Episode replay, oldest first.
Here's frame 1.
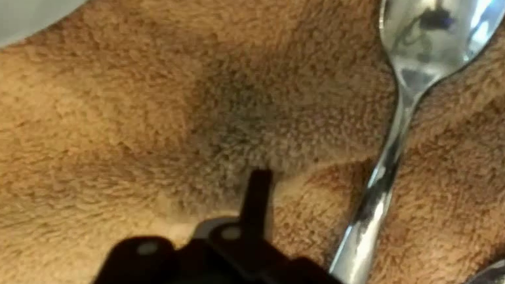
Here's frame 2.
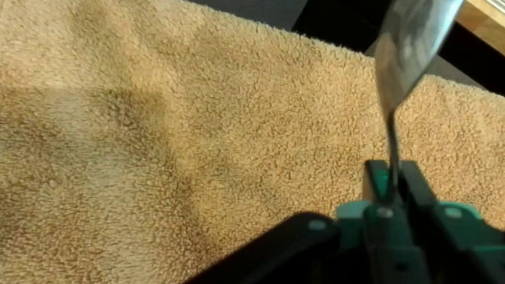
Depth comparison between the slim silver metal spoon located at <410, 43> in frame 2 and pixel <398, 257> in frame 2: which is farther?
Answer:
the slim silver metal spoon located at <410, 43> in frame 2
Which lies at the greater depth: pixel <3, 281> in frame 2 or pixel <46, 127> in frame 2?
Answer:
pixel <46, 127> in frame 2
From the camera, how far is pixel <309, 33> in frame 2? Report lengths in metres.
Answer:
0.637 meters
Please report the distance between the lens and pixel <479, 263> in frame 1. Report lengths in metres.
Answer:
0.171 meters
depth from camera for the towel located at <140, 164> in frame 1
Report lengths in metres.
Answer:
0.167 meters
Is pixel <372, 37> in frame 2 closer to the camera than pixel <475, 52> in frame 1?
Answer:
no
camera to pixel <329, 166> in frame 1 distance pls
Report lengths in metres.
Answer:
0.166 meters
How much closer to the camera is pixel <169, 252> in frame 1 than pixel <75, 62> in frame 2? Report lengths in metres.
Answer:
0.172 meters
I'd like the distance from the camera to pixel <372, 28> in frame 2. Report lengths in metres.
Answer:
0.574 meters
